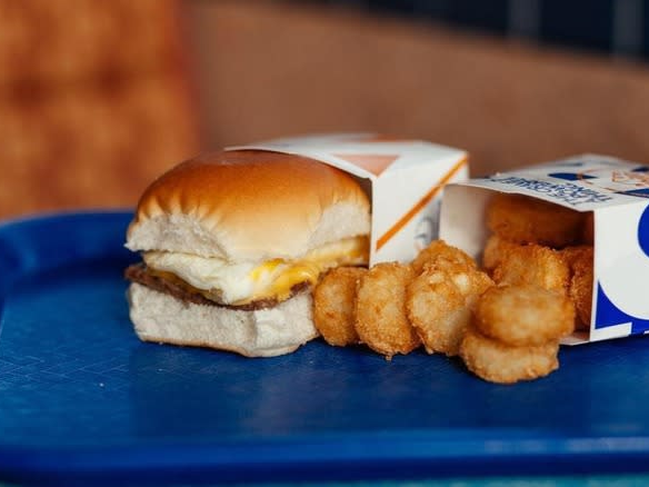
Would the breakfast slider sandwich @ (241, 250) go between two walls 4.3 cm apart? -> No
